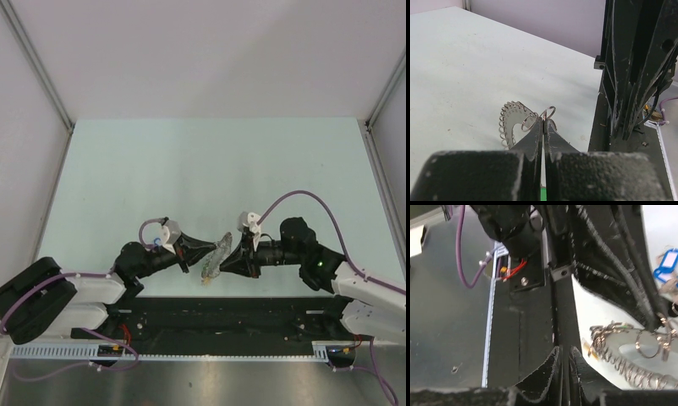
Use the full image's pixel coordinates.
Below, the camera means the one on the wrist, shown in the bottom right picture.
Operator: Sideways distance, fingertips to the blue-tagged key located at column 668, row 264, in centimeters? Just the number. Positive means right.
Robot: 15.8
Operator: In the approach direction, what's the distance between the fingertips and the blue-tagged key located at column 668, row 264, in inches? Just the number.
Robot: 8.1
